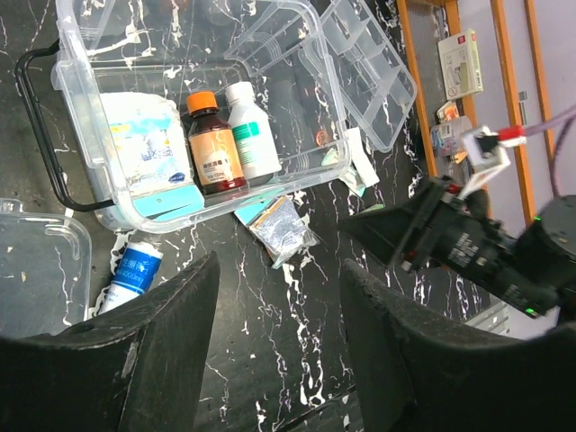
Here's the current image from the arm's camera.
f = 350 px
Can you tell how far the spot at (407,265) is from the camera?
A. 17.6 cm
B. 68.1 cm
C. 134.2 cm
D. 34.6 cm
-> D.
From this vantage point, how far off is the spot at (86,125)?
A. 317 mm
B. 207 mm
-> B.
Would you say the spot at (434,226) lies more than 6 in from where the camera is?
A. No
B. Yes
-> B.
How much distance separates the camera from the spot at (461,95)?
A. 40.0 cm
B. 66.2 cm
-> B.
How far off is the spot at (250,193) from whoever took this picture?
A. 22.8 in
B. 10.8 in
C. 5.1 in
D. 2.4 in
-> B.
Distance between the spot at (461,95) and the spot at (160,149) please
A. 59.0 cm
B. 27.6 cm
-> A.
